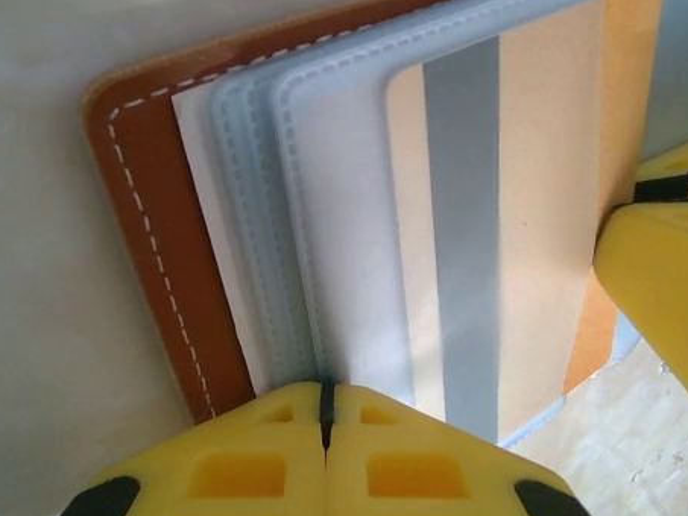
tool tip to the stitched brown leather holder at (128, 110), in tool frame
(a) left by 2 cm / up by 5 cm / back by 1 cm
(b) left by 2 cm / down by 5 cm / back by 1 cm
(c) right by 2 cm / up by 5 cm / back by 1 cm
(d) right by 2 cm / down by 5 cm / back by 1 cm
a
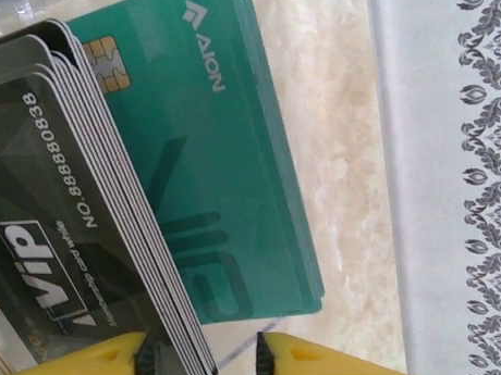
tool tip to the teal credit card at (175, 51), in tool frame
(a) left by 1 cm / up by 6 cm / forward by 2 cm
(b) left by 1 cm / down by 6 cm / forward by 2 cm
a
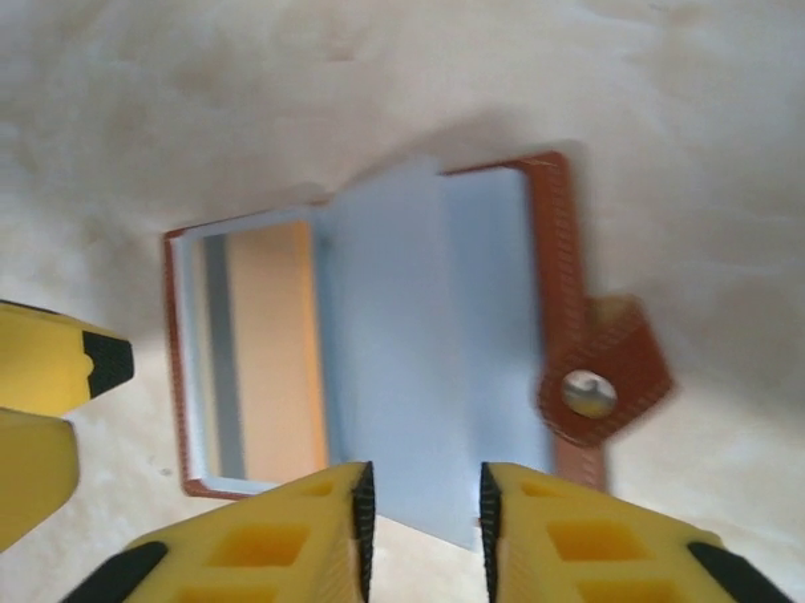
tool tip to the tan strip at (270, 260), in tool frame
(a) left by 5 cm / up by 1 cm / forward by 9 cm
(b) right by 5 cm / up by 1 cm / forward by 9 cm
a
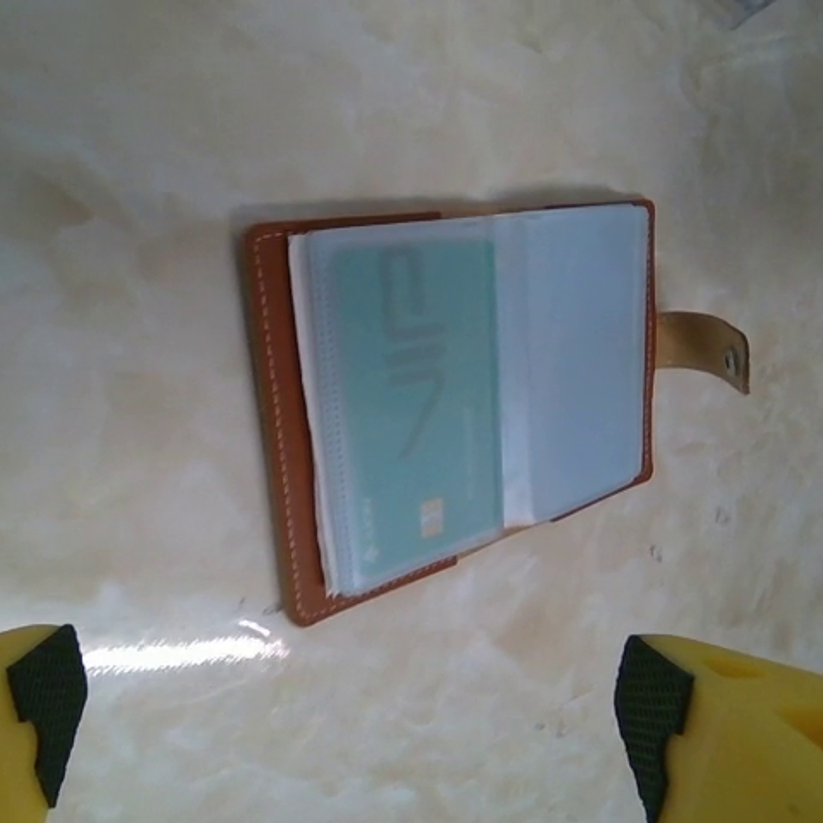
tool tip to the teal credit card at (400, 292), in tool frame
(a) right by 1 cm / down by 2 cm / forward by 10 cm
(b) right by 1 cm / up by 2 cm / forward by 10 cm
b
